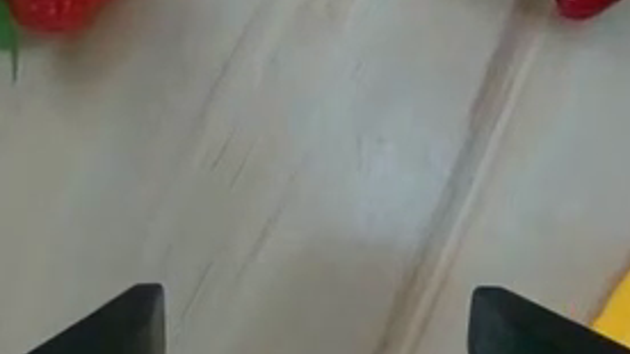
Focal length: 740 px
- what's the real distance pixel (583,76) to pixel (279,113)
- In the real scene, pixel (583,76) and pixel (279,113) are separated by 7.1 cm, point to point.
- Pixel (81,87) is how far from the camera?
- Relative to the camera, pixel (81,87) sits at a depth of 16.3 cm.
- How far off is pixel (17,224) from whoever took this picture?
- Measured from the camera, pixel (17,224) is 16.0 cm away.
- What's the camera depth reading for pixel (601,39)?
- From where the picture was taken, pixel (601,39) is about 17.7 cm away.
